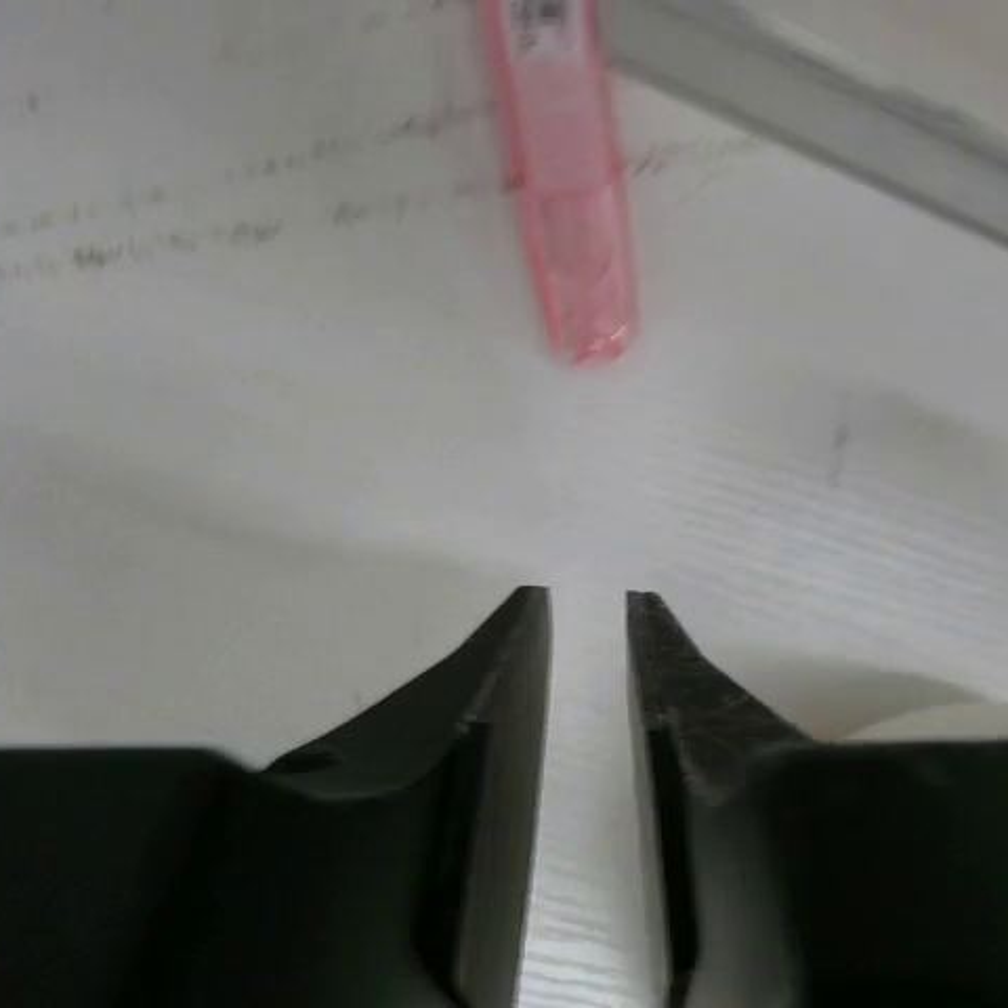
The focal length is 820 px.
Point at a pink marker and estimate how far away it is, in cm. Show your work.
Position in the image: (553, 85)
Edge pixels: (513, 185), (623, 166)
Apparent size = √((623 − 513)² + (185 − 166)²) = 112 px
Physical size ≈ 2.7 cm
Distance = focal length × physical size ÷ apparent size = 820 × 2.7 ÷ 112 = 19.8 cm
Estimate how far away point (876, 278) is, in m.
0.208
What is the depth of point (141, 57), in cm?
17.5
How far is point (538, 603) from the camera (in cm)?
13.5
